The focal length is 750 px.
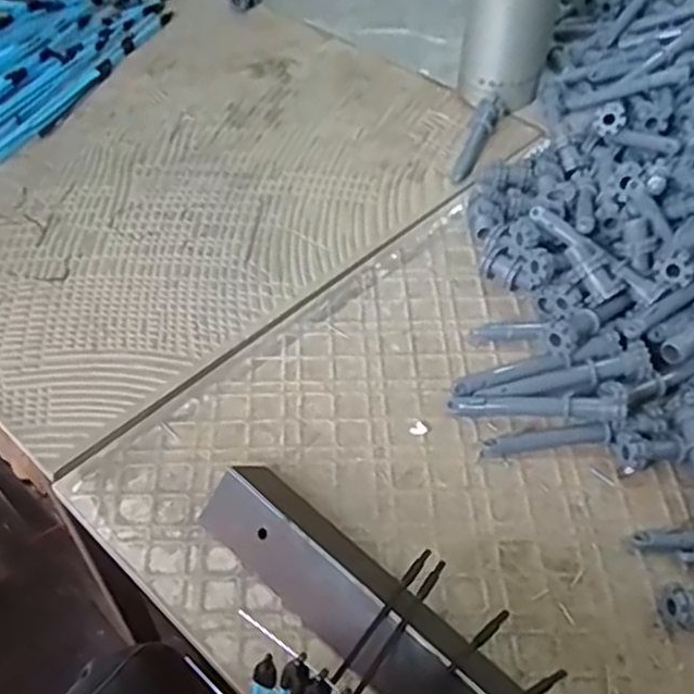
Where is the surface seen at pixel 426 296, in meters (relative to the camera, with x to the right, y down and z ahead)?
(0.051, -0.031, 0.515)

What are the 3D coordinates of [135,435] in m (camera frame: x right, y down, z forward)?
(-0.125, 0.053, 0.427)

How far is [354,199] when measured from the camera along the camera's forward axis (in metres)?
0.58

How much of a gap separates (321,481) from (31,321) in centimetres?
22.8

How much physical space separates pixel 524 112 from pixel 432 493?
1.236 ft

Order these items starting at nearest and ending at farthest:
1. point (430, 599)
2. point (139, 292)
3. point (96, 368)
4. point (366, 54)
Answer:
point (430, 599) < point (96, 368) < point (139, 292) < point (366, 54)

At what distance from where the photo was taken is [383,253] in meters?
0.54

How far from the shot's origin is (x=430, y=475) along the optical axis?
0.41 metres

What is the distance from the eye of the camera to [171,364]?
1.520 feet

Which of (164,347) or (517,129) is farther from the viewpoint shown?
(517,129)

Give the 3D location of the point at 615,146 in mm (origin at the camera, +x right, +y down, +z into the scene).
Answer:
(192, -143, 590)

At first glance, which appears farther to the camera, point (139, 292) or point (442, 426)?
point (139, 292)

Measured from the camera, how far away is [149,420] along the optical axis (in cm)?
43.5

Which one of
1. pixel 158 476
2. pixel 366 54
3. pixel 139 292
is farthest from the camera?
pixel 366 54

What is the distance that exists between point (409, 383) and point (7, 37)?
538 mm

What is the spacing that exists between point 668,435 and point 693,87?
32.7cm

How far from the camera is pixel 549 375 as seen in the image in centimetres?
44.6

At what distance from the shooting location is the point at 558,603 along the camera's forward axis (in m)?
0.36

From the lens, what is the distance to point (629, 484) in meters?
0.42

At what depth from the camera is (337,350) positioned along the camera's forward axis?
478 mm

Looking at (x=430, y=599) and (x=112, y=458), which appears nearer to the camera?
(x=430, y=599)

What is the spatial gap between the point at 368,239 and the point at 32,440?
27.0cm

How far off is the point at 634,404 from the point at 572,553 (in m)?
0.10
